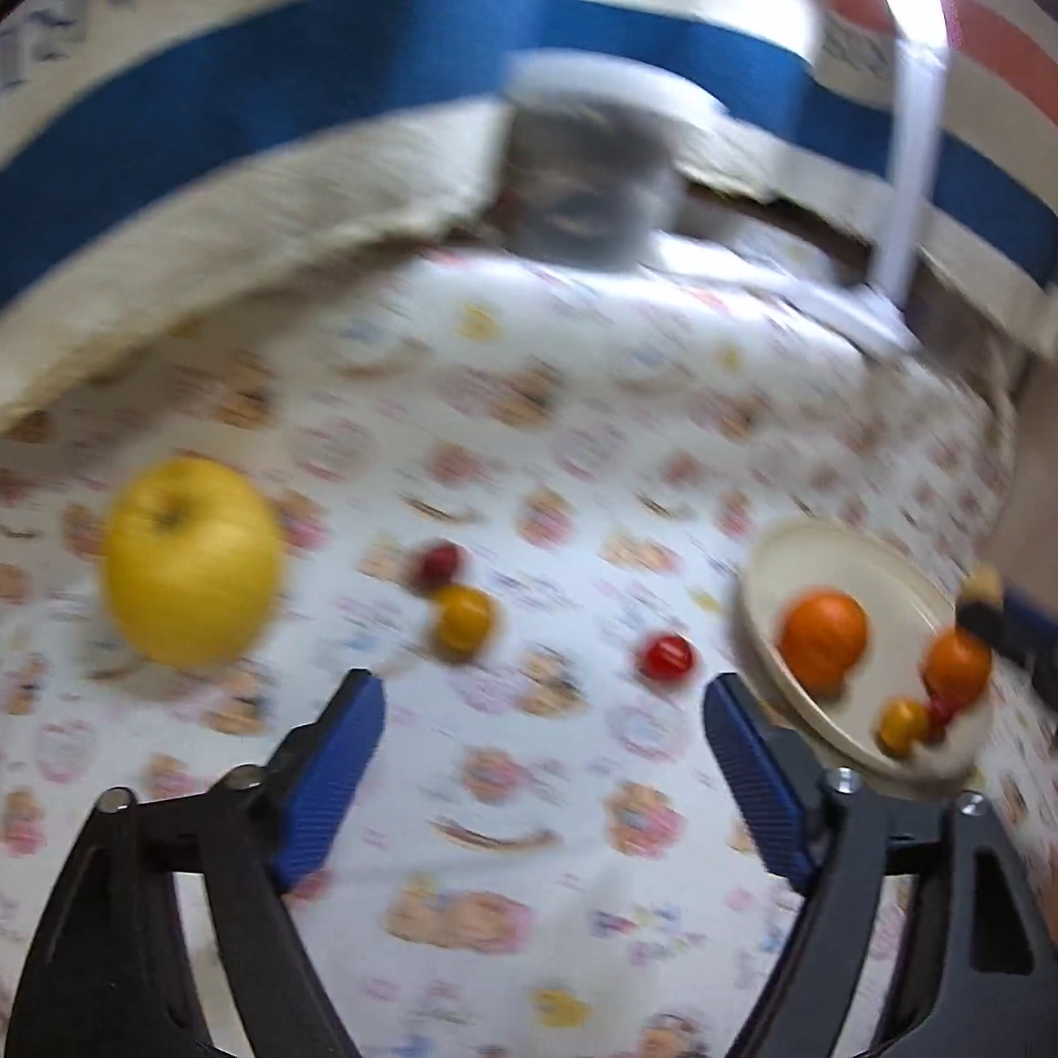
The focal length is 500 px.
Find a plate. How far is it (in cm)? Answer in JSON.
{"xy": [797, 556], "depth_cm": 29.7}
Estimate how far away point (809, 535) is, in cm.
30.5
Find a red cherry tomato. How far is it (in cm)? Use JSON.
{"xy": [666, 659], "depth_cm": 21.3}
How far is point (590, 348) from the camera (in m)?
0.22
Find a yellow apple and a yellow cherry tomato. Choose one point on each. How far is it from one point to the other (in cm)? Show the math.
Yellow apple: at (191, 538), depth ≈ 14.7 cm
Yellow cherry tomato: at (467, 611), depth ≈ 20.5 cm
Difference in the image plane ≈ 9.9 cm
Depth difference = 20.5 − 14.7 = 5.8 cm
Total distance = √(difference in the image plane² + depth difference²) = √(9.9² + 5.8²) = 11.5 cm
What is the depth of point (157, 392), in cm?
17.0
